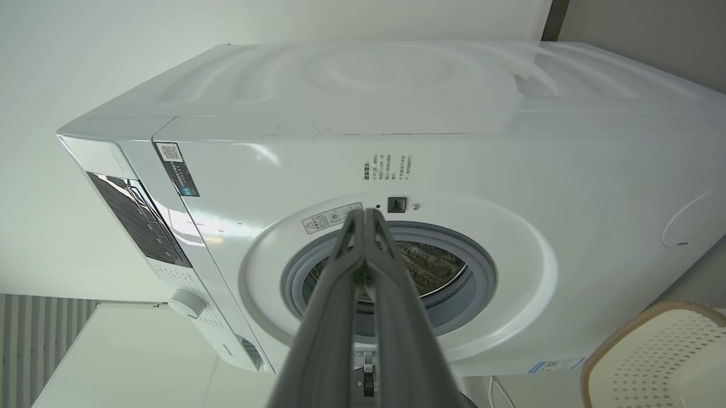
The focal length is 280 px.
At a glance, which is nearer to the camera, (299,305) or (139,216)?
(139,216)

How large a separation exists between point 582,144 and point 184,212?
1.419 ft

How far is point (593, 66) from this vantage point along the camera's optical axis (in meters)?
0.48

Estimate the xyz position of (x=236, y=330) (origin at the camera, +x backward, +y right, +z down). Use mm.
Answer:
(-512, -231, 239)

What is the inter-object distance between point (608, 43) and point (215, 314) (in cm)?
96.3

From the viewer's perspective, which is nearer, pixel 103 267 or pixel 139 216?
pixel 139 216

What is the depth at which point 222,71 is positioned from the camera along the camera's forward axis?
45.5 centimetres

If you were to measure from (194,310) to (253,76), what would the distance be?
0.39m

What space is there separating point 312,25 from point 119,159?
2.101 ft

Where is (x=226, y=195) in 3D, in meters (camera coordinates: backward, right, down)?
(-0.307, -0.148, -0.006)

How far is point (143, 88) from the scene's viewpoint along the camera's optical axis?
0.38 m

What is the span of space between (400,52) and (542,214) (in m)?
0.41

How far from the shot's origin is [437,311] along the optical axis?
0.57m

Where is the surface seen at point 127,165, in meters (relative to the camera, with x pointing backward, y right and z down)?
(-0.289, -0.246, -0.037)

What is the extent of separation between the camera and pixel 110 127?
289mm

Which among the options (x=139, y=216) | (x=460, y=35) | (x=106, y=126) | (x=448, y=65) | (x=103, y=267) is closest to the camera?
(x=106, y=126)

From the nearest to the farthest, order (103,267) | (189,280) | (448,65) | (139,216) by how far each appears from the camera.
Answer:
(139,216), (189,280), (448,65), (103,267)

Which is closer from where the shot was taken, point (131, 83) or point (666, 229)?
point (666, 229)

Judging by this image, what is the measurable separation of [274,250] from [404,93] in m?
0.27

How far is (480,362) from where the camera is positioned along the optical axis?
59.1cm

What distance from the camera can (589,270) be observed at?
0.39m

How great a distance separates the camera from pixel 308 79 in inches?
16.19

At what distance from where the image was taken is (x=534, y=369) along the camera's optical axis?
61.7 cm
